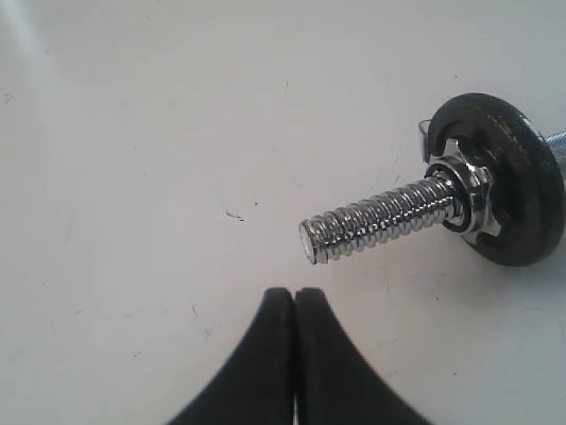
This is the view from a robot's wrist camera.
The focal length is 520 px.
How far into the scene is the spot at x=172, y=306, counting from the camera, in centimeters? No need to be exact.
I'd estimate 27 centimeters.
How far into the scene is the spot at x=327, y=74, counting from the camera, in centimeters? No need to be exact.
I'd estimate 43 centimeters.
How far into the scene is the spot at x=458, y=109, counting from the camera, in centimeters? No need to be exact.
I'd estimate 25 centimeters.
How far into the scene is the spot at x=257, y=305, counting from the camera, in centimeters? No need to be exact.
I'd estimate 27 centimeters.
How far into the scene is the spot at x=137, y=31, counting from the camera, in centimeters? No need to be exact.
I'd estimate 52 centimeters.
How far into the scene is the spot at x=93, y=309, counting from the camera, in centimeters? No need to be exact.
I'd estimate 27 centimeters.
